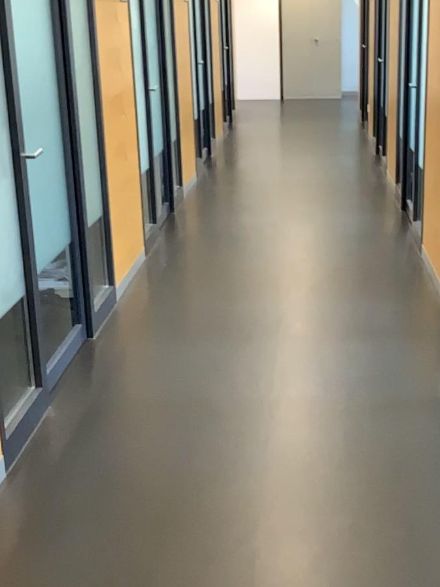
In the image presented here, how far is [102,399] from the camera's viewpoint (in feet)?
14.3

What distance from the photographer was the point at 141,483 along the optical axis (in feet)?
11.7

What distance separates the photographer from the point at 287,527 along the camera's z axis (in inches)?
127

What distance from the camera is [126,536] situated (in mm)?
3206

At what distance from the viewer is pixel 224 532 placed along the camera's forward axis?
3203mm

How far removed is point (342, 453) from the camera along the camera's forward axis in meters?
3.74
